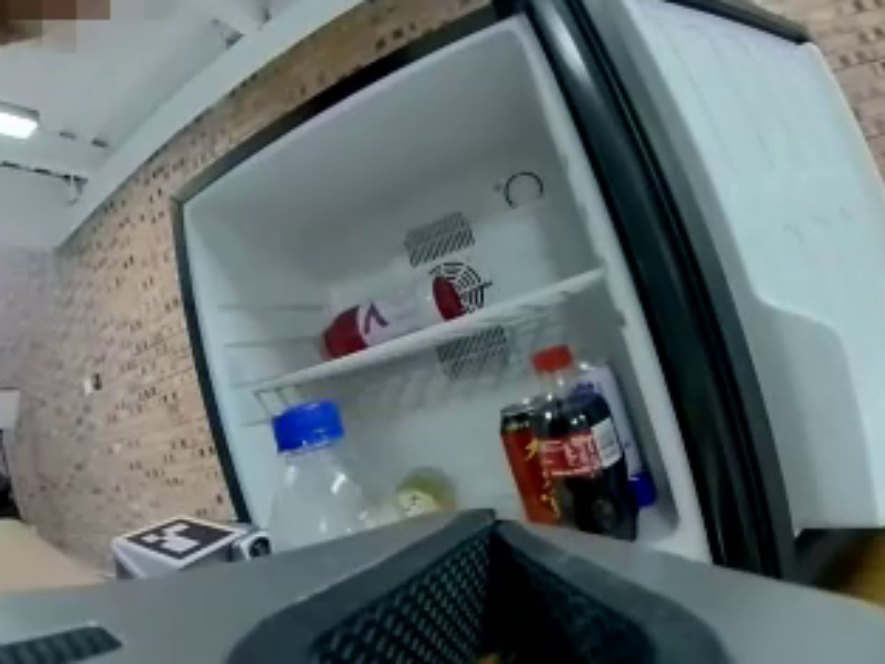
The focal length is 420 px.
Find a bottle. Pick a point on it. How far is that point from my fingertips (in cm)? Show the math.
Where the fingertips would meet: pixel (470, 507), depth ≈ 10.7 cm
Bottle: pixel (578, 442), depth ≈ 31.1 cm
Ahead = object depth − fingertip depth = 31.1 − 10.7 = 20.4 cm
Right of the fingertips ≈ 6.8 cm
Down from the fingertips ≈ 4.9 cm
Total distance = √(ahead² + right² + down²) = √(20.4² + 6.8² + 4.9²) = 22.1 cm
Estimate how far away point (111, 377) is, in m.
2.023
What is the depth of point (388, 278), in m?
0.557
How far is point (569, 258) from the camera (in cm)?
49.5
